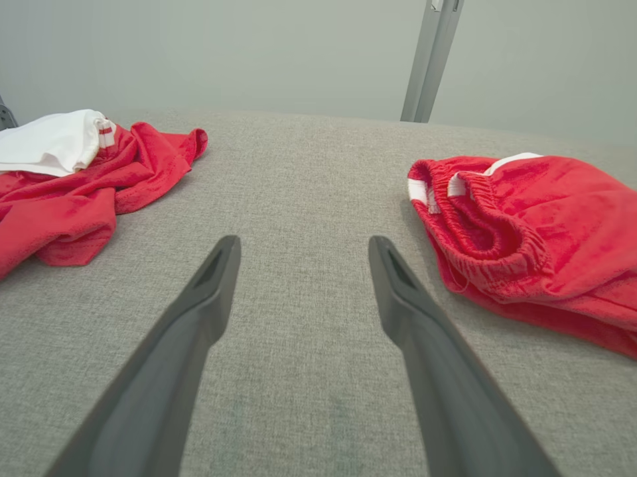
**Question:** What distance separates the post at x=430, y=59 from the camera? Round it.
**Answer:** Roughly 26 inches.

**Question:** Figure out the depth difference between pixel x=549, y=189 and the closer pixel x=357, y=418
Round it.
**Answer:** Roughly 3 inches.

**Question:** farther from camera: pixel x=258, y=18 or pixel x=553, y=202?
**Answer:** Pixel x=258, y=18.

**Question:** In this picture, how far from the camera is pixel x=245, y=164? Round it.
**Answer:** Roughly 12 inches.

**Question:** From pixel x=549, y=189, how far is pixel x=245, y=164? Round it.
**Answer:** Roughly 9 inches.

